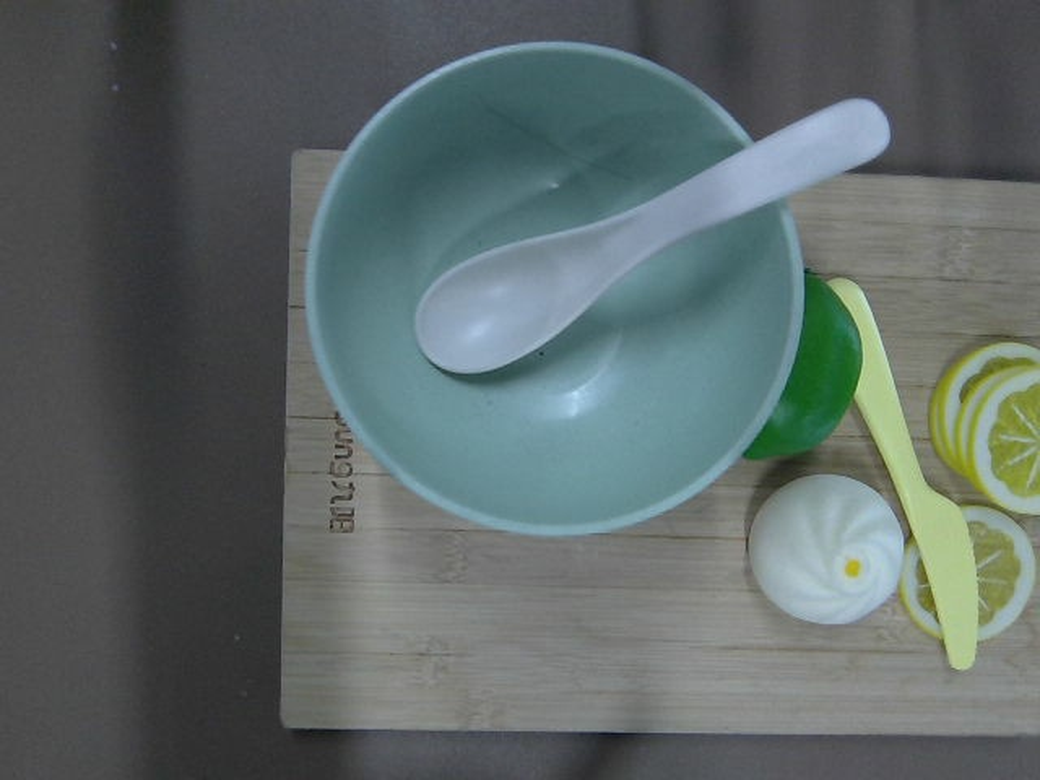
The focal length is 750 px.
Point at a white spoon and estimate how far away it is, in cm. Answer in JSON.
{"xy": [504, 301], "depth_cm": 24.3}
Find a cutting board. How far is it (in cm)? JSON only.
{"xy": [428, 621], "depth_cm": 31.2}
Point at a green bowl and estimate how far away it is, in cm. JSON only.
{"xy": [525, 138], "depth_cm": 23.8}
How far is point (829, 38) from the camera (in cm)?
31.9
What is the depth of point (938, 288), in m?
0.315
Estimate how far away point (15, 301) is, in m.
0.316
